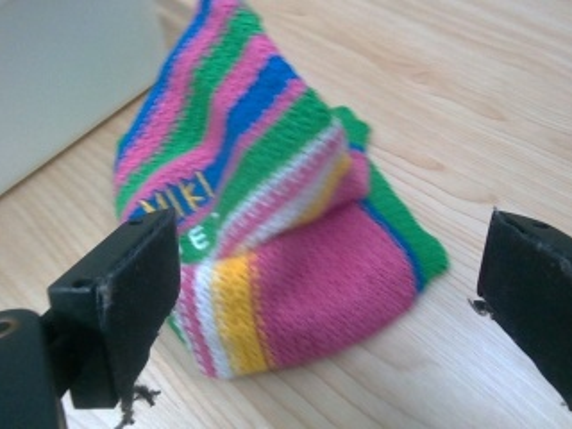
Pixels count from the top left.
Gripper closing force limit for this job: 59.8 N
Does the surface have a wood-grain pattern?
Yes, the surface has a light wood-grain pattern.

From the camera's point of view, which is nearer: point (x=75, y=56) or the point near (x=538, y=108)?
point (x=75, y=56)

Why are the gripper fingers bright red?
They aren't red; they're black.

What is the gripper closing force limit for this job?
The gripper closing force limit is 59.8 N.

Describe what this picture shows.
A crumpled, multicoloured striped knitted item lies on a light wood-grain surface between dark gripper fingers, with a pale object in the upper left corner.

